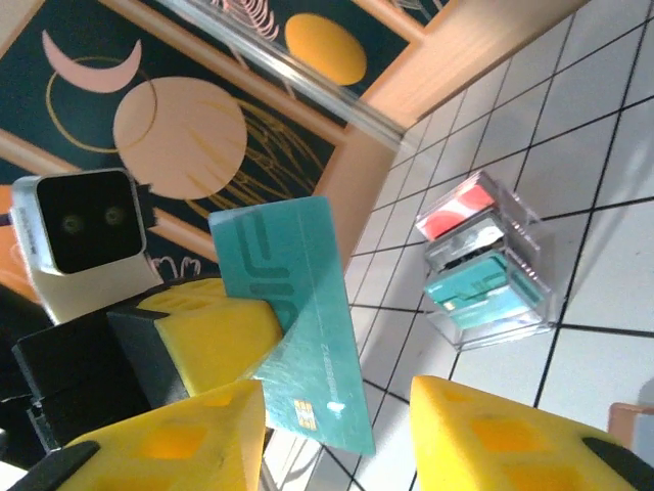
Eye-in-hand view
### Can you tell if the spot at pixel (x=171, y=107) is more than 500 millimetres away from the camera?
yes

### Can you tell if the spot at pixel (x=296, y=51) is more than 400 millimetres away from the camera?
yes

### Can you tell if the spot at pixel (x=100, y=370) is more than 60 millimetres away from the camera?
yes

